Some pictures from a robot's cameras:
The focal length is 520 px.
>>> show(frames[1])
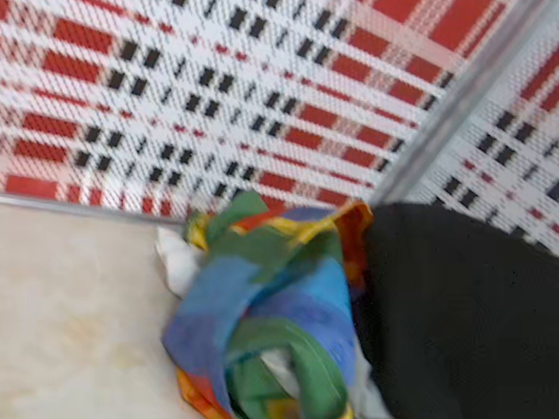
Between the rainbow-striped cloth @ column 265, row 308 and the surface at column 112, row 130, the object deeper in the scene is the surface at column 112, row 130.
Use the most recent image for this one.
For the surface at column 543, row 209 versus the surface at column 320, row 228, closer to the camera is the surface at column 320, row 228.
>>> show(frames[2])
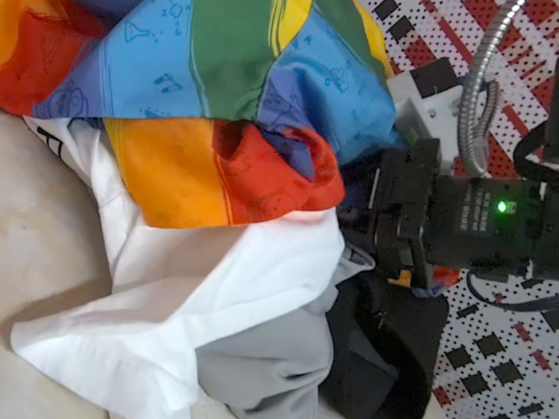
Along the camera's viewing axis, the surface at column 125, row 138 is 297 mm out.
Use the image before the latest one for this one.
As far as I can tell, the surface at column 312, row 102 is 753 mm from the camera.
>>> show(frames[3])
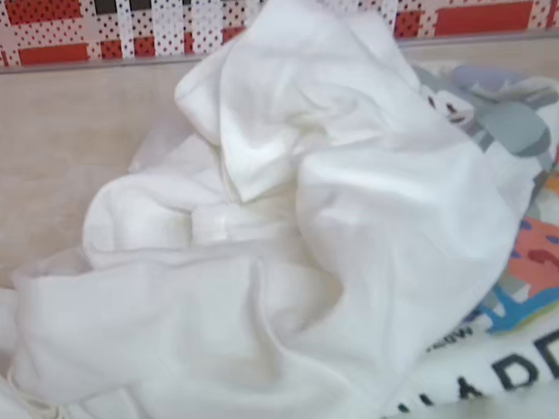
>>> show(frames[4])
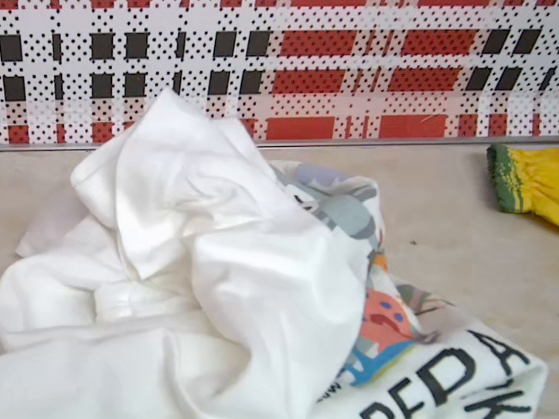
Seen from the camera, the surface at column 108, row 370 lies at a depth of 155 mm.
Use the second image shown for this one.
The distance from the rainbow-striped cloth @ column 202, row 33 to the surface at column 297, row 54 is 54 mm.
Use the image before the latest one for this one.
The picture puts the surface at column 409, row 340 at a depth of 164 mm.
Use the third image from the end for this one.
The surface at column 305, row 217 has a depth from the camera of 313 mm.
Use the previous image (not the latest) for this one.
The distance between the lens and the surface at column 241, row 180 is 217 mm.
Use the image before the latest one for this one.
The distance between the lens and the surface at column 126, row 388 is 160 mm.
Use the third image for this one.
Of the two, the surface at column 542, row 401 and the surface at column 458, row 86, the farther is the surface at column 458, row 86.
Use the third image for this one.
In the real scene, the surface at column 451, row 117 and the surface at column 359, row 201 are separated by 76 mm, point to point.
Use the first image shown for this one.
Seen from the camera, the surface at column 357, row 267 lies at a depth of 488 mm.
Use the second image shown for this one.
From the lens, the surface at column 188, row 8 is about 303 mm away.
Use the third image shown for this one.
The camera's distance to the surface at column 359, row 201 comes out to 186 mm.
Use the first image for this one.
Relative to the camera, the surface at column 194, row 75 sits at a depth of 623 mm.
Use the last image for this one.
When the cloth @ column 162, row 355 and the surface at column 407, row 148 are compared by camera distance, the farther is the surface at column 407, row 148.
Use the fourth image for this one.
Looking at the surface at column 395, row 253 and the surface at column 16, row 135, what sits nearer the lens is the surface at column 395, row 253.
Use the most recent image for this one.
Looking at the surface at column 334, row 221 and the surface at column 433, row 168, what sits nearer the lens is the surface at column 334, row 221.
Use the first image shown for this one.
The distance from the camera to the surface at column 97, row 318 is 444 mm.
